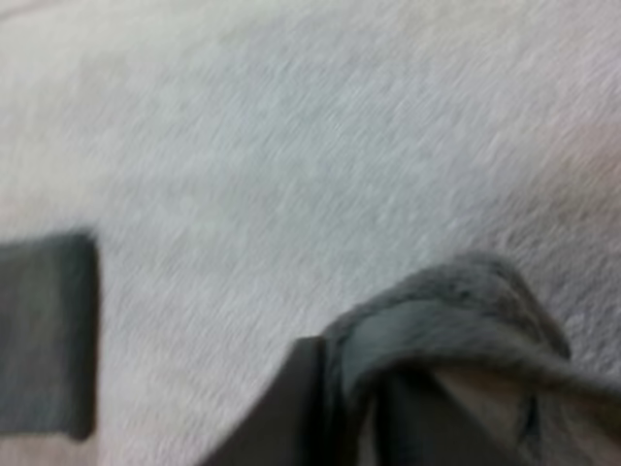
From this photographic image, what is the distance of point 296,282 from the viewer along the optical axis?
371 mm

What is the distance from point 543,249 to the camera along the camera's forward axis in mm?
295

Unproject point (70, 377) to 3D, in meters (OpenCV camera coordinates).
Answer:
(-0.182, 0.100, 0.440)

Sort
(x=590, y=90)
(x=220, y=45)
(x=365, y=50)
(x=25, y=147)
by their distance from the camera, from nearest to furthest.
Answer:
(x=590, y=90) < (x=365, y=50) < (x=220, y=45) < (x=25, y=147)

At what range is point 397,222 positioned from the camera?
0.34 meters

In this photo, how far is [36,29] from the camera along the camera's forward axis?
55.2 cm

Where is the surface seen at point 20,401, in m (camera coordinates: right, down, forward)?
(-0.227, 0.122, 0.456)

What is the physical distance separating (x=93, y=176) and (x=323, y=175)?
222mm

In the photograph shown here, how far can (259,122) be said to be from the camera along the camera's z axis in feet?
1.31

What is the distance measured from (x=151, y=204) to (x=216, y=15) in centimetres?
14.7

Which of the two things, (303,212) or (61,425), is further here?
(61,425)

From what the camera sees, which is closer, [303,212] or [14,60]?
[303,212]

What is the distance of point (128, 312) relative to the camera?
1.467ft

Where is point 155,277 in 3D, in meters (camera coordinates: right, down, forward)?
(-0.119, 0.026, 0.436)

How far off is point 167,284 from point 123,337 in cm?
5.7

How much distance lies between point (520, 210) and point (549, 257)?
2.8 centimetres

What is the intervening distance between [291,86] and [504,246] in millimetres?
175

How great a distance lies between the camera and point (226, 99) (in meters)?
0.42

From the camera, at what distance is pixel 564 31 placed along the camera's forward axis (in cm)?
30.2

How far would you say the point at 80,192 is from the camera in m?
0.49

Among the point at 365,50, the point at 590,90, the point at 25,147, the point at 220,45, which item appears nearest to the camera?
the point at 590,90

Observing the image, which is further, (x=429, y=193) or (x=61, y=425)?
(x=61, y=425)

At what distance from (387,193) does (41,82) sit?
37.0 centimetres
